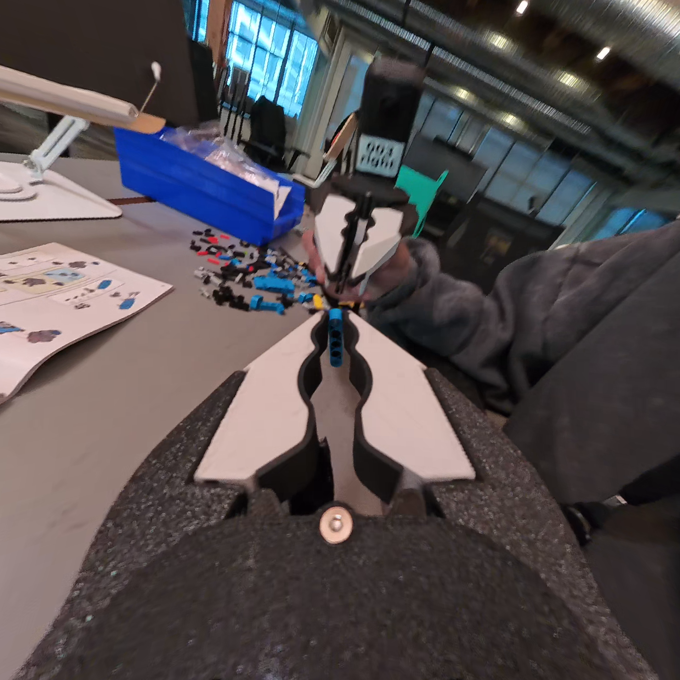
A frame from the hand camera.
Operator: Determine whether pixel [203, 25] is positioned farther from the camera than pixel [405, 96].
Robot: yes
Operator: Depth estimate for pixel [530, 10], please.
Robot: 3.42 m
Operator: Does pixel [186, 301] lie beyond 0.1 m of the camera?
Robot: yes
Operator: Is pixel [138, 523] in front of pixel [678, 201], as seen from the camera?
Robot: yes
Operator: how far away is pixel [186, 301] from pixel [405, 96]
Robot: 0.28 m
